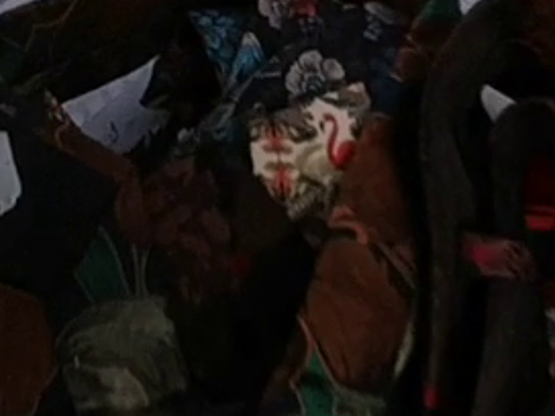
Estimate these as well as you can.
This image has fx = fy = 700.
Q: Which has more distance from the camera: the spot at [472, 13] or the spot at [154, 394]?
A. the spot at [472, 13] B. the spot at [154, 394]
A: A
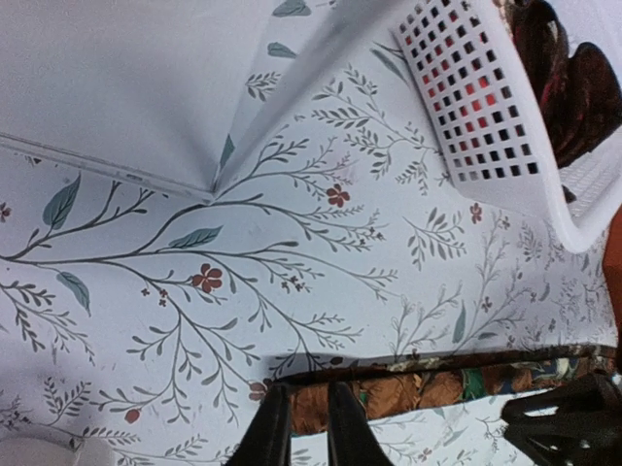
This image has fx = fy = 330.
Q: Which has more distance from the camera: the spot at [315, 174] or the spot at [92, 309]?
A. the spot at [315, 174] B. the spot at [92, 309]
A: A
